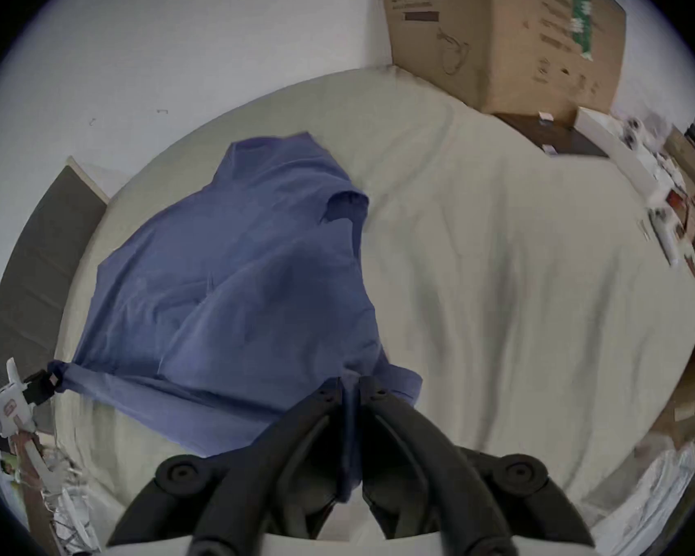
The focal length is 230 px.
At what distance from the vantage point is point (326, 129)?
14.72 inches

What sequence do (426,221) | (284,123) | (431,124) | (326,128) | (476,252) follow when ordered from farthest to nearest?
(284,123) > (326,128) > (431,124) > (426,221) > (476,252)

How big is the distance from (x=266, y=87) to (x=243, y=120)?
30.5cm

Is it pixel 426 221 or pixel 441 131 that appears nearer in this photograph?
pixel 426 221

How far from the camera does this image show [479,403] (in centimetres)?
14.0

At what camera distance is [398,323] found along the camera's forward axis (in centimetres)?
18.5

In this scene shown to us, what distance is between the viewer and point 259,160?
325 mm

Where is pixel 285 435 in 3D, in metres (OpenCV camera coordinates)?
(-0.020, 0.050, 0.061)

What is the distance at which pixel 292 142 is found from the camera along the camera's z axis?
0.335 metres

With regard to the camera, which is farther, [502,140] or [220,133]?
[220,133]

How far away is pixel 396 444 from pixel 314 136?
443 mm

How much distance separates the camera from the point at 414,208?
0.239 meters

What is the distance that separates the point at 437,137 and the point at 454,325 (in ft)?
0.960

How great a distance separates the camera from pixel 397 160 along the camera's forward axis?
0.939 ft

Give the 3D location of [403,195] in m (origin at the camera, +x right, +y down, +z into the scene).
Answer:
(0.065, -0.096, 0.252)

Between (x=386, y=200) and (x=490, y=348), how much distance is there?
18.6 cm

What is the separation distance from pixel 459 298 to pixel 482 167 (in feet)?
0.660

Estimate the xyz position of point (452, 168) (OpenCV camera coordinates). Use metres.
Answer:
(0.136, -0.143, 0.261)

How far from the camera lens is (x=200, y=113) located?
66.4 cm

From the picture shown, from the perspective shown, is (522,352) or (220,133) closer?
(522,352)

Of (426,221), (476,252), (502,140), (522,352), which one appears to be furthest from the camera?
(502,140)

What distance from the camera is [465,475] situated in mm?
40

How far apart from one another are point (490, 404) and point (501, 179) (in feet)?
0.864
